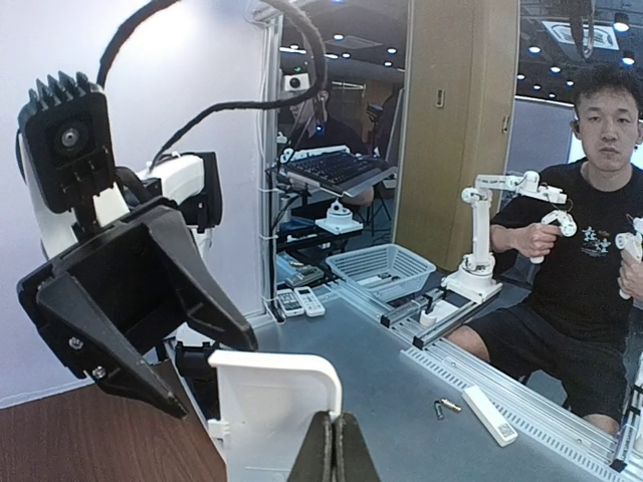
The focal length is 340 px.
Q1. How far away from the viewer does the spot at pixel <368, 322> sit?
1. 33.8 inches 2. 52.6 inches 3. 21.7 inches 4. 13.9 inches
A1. 1

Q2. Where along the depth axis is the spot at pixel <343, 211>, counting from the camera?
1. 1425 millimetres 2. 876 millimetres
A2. 1

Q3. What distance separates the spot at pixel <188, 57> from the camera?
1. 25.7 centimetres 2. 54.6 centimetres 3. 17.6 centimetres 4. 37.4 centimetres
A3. 2

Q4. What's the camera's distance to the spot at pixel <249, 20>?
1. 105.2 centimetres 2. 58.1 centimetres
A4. 2

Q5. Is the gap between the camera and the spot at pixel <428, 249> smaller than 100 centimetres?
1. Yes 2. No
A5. 2

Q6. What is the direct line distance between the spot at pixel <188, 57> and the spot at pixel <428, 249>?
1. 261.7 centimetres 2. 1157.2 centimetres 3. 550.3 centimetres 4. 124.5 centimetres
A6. 1

